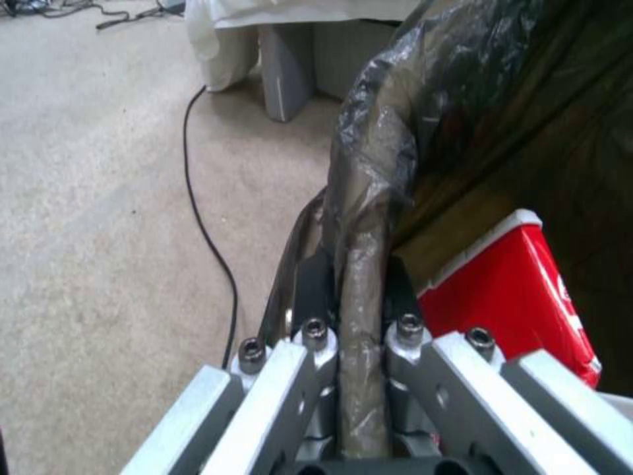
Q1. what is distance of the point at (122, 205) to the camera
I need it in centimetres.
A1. Roughly 59.1 cm.

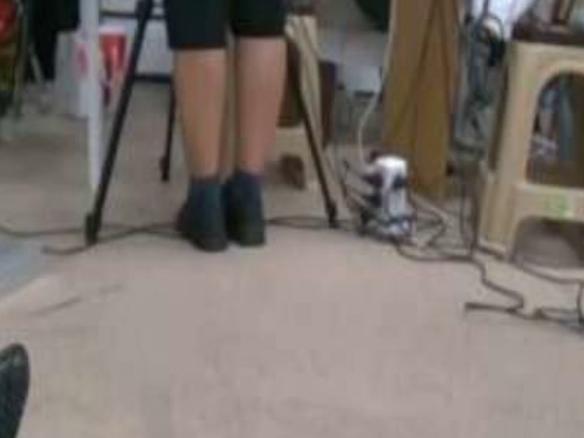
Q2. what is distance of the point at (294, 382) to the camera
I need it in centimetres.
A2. Roughly 113.5 cm.

